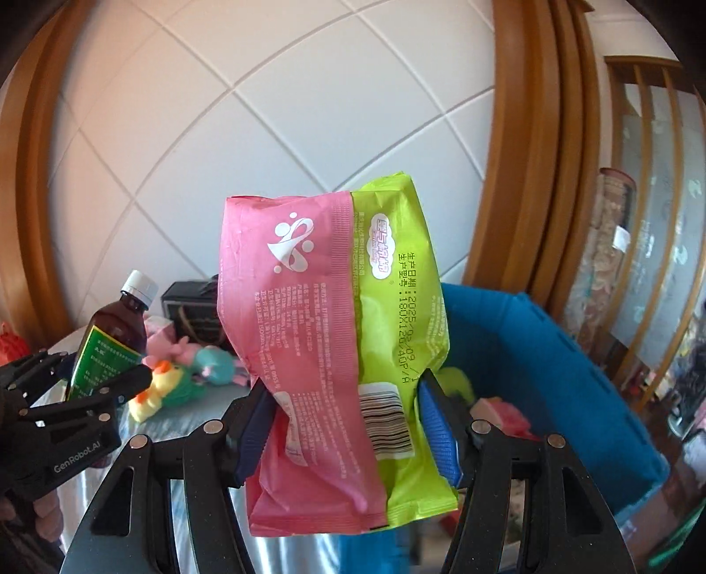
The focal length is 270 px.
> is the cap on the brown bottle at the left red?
No, the cap on the brown bottle is white.
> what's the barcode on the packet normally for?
It's scanned to identify the product, for example at a checkout.
> What's the depth to the pink-and-green packet seen at (339, 353) (m)? Number only.
0.094
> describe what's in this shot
A black gripper holds up a pink and green packet in front of a white tiled wall, with a brown bottle and small toys on a surface to the left and a blue bin to the right.
